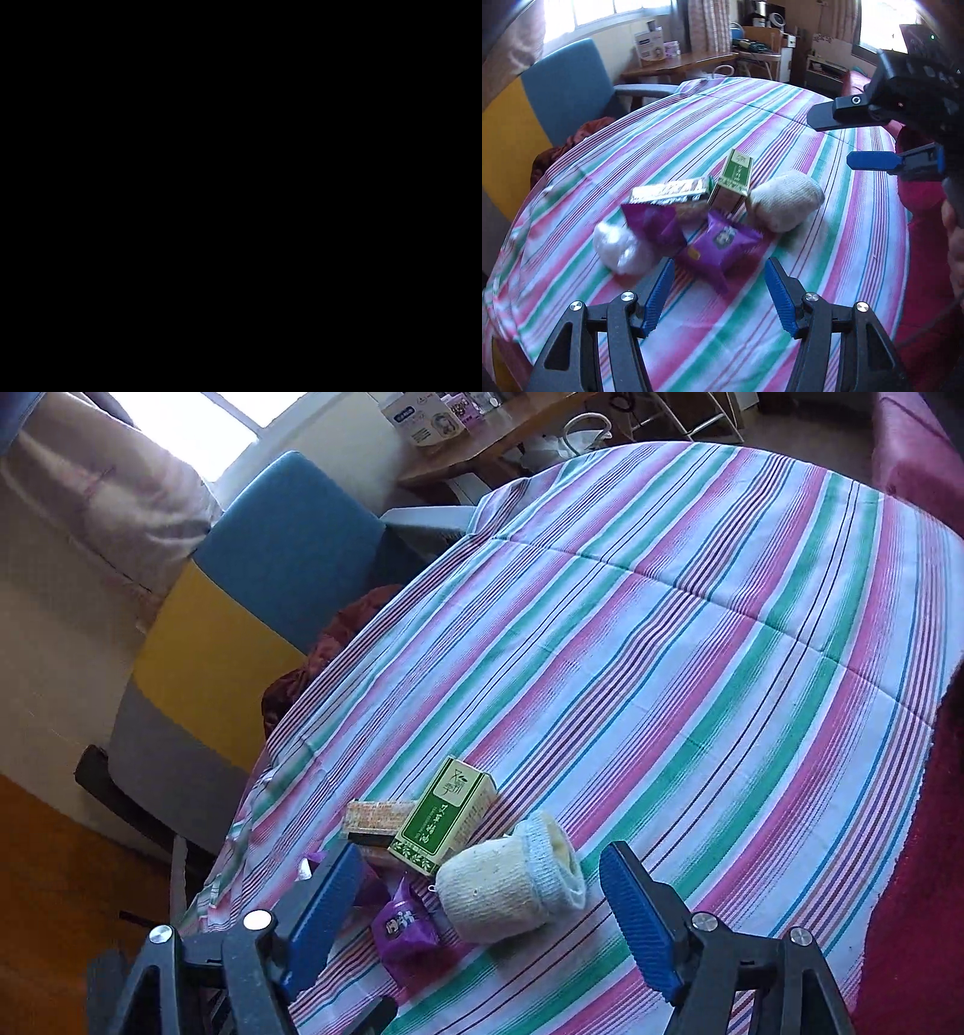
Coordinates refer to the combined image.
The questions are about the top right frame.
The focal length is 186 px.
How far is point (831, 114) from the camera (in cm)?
8.7
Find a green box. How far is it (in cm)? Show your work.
Location: (733, 181)
Edges: (719, 176), (749, 189)
Apparent size = √((749 − 719)² + (189 − 176)²) = 33 px
Actual size ≈ 3.1 cm
Depth = focal length × actual size / apparent size = 186 × 3.1 / 33 = 17.5 cm
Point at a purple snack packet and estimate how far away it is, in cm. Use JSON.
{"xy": [720, 247], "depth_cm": 14.9}
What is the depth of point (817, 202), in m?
0.166
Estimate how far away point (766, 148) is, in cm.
26.6
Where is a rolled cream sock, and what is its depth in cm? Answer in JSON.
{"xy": [786, 201], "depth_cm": 15.7}
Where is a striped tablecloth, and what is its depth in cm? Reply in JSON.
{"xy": [783, 121], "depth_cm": 31.8}
